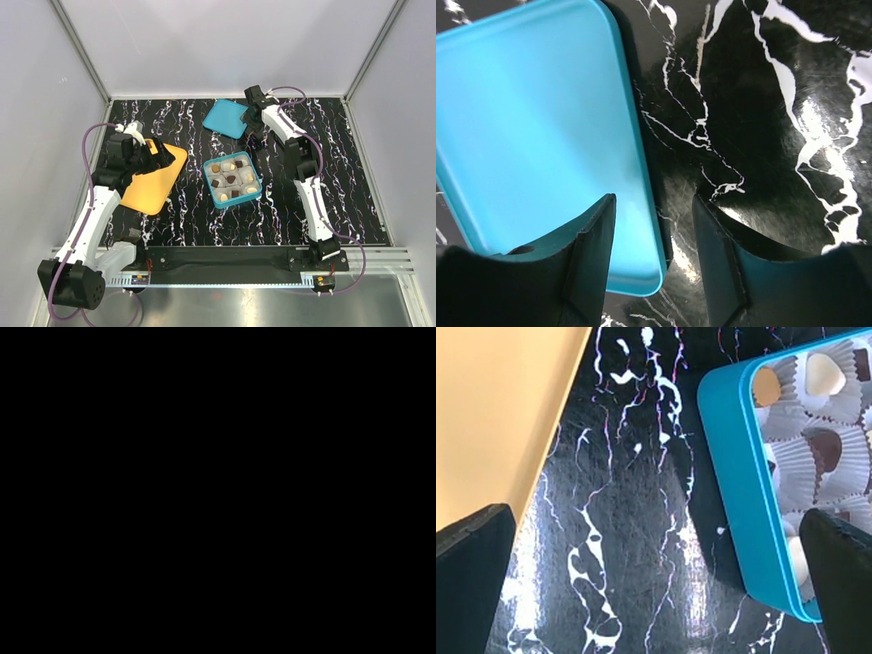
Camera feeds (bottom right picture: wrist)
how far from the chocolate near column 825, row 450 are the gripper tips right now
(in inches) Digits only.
10.6
